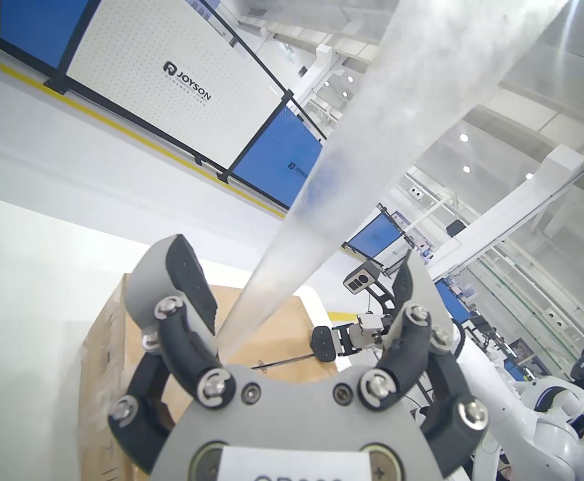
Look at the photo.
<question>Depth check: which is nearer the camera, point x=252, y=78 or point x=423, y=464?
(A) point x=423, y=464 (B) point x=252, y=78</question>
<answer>(A)</answer>
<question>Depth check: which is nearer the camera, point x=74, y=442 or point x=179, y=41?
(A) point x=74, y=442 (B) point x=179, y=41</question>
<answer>(A)</answer>
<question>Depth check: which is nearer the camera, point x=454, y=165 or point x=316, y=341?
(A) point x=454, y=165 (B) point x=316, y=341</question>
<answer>(B)</answer>
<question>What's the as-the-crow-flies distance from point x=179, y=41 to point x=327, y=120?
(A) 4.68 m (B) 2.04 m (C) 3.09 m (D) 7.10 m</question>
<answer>(A)</answer>
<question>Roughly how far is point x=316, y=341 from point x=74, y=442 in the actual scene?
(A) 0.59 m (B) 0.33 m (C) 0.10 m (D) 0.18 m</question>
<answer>(B)</answer>
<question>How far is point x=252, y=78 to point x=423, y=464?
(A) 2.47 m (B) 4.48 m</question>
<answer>(A)</answer>
